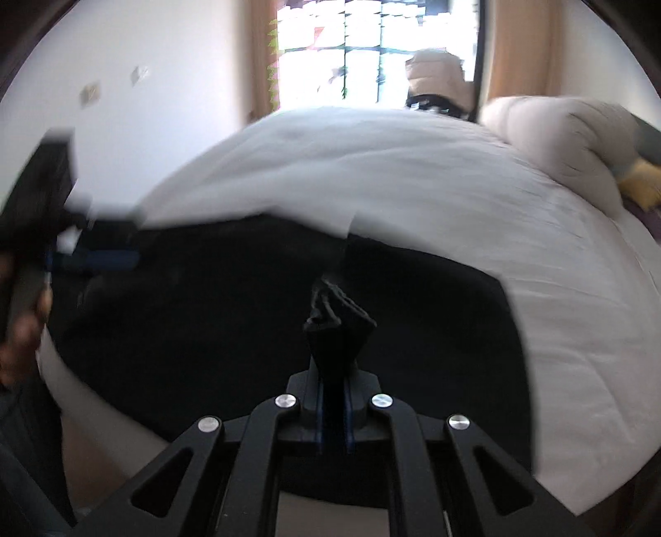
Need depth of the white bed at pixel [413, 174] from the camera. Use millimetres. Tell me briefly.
The white bed at pixel [413, 174] sits 455 mm from the camera.
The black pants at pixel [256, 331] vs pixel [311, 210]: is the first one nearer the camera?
Yes
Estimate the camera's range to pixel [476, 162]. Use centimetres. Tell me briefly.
The range from the camera to pixel [476, 162] is 58.5 cm.
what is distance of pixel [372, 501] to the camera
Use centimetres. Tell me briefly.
Relative to the camera, pixel [372, 501] sits at a depth of 11.8 cm.
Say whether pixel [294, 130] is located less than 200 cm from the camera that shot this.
Yes
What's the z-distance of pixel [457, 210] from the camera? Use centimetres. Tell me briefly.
Seen from the camera, pixel [457, 210] lies at a depth of 36.8 cm.
